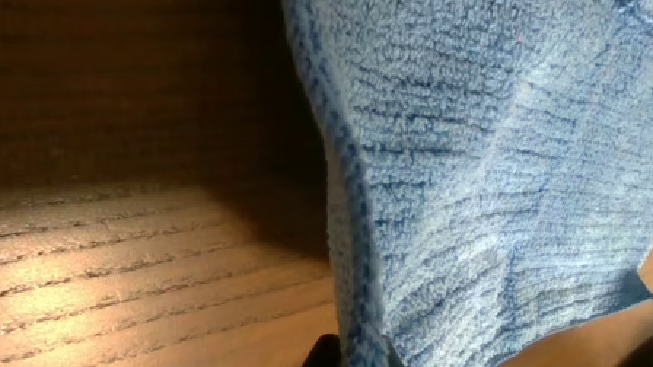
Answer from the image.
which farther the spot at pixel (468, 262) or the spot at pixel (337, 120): The spot at pixel (468, 262)
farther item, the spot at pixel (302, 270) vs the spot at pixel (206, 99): The spot at pixel (302, 270)
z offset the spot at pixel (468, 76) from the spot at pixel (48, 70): 4.7 centimetres
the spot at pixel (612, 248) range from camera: 24.4 centimetres
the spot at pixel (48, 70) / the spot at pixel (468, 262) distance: 13.9 centimetres
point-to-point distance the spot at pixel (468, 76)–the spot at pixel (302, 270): 7.2 centimetres
